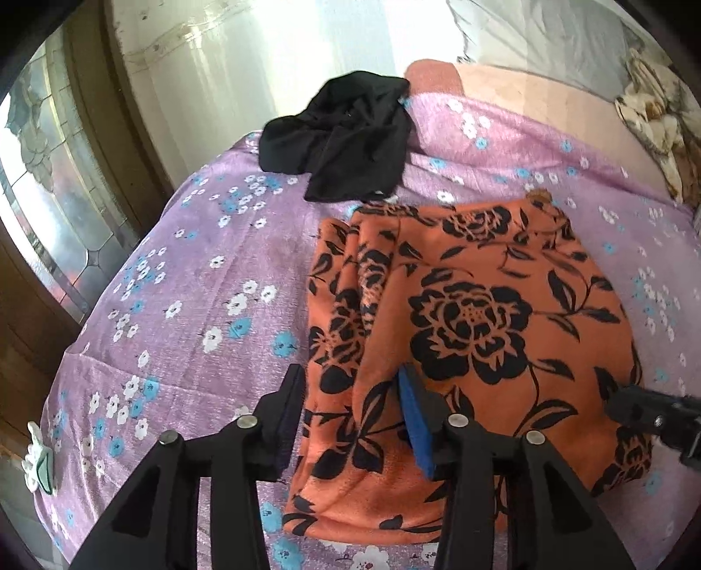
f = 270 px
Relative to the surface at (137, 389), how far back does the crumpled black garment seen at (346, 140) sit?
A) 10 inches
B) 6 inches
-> B
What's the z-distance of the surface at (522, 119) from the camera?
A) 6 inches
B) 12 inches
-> B
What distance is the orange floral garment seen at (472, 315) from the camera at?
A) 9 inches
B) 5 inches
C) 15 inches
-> B
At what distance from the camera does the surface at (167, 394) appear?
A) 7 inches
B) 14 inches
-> A
